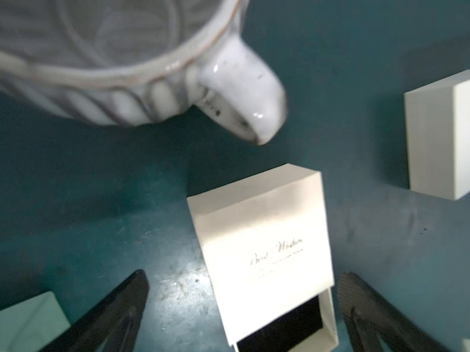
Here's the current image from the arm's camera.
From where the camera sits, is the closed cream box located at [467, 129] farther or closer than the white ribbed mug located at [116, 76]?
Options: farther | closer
farther

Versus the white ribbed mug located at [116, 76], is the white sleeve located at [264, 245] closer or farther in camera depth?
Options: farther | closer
farther

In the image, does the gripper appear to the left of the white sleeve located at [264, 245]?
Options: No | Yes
Yes

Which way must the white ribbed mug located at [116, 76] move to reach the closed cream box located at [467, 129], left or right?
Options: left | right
right

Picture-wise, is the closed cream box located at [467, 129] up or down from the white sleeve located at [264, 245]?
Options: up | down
up

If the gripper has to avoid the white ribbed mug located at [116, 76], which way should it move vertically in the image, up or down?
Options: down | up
down

